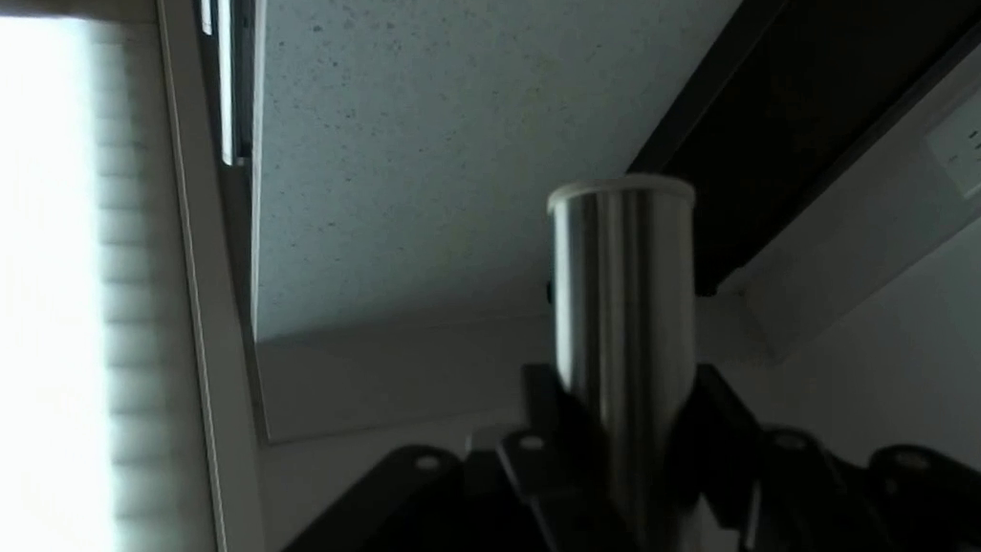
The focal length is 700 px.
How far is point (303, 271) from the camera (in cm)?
61.3
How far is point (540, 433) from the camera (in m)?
0.128
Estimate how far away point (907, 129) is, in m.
0.657
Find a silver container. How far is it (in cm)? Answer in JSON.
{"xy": [622, 287], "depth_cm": 14.0}
